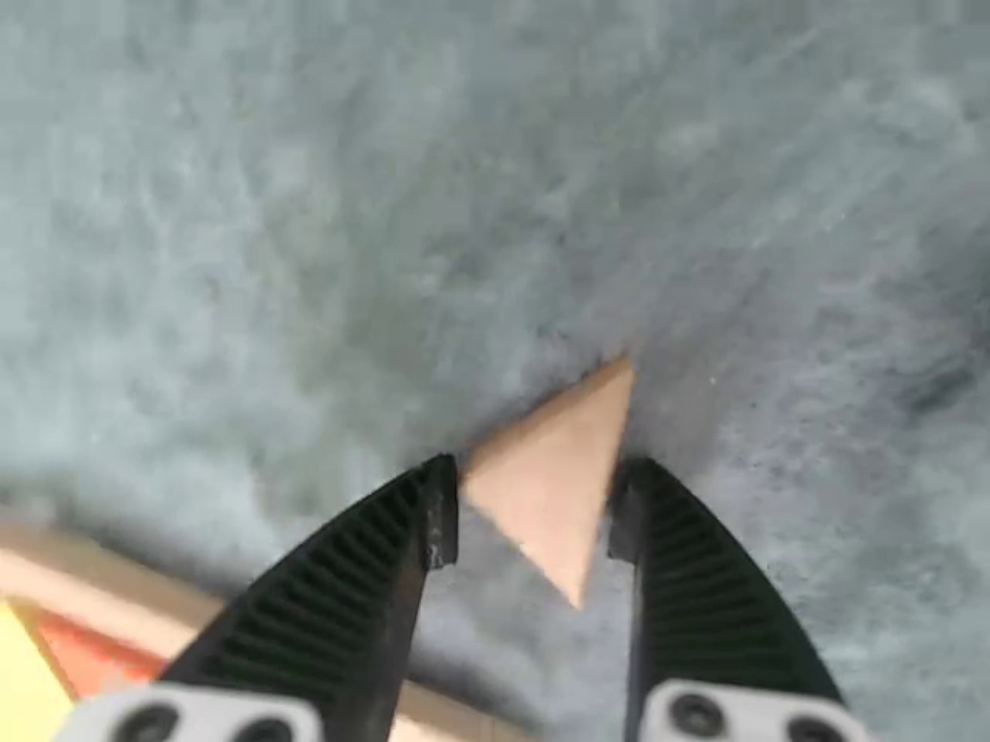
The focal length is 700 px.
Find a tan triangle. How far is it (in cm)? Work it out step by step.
Position in the image: (556, 455)
Opposite edges: (474, 450), (609, 483)
Span in pixels = √((609 - 474)² + (483 - 450)²) = 139 px
True span ≈ 2.3 cm
Distance = focal length × true span / span in pixels = 700 × 2.3 / 139 = 11.6 cm
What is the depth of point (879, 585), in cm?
12.5
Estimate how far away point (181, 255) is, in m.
0.11
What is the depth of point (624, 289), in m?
0.11
